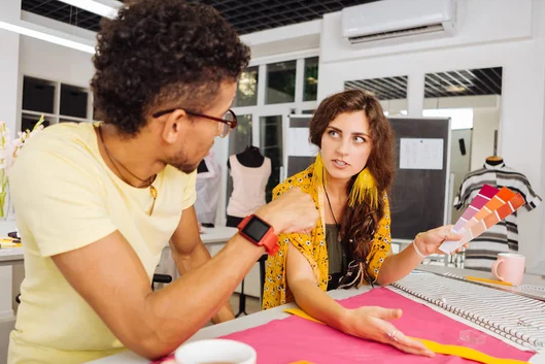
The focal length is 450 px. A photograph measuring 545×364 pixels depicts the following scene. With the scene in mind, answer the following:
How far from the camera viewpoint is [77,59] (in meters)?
6.40

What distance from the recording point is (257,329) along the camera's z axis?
0.98m

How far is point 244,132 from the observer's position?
6.71 m

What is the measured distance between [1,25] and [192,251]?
3.73 m

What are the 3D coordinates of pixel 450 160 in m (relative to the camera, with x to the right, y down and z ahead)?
(1.72, -0.21, 4.34)

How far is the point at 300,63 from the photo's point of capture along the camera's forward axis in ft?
20.0

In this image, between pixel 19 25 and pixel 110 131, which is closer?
pixel 110 131

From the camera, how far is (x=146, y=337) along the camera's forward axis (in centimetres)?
80

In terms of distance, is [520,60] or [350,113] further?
[520,60]

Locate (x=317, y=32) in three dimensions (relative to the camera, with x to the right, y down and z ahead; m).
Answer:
(0.53, -1.73, 5.27)

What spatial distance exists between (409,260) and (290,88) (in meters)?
5.07

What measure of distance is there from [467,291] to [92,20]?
21.5 feet

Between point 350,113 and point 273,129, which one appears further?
point 273,129

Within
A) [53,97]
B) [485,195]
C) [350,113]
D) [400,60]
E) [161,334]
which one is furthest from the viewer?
[53,97]

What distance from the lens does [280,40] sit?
564cm

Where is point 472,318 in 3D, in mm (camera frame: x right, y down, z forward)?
(492, 335, 1099)

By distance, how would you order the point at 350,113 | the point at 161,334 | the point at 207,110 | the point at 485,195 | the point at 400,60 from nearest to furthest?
the point at 161,334
the point at 207,110
the point at 485,195
the point at 350,113
the point at 400,60

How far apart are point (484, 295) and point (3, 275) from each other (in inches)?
144

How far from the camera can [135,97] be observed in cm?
94

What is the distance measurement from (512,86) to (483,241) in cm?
141

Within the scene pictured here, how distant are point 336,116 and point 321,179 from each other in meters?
0.25

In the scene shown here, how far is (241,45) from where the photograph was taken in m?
1.03

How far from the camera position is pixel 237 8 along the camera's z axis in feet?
18.4
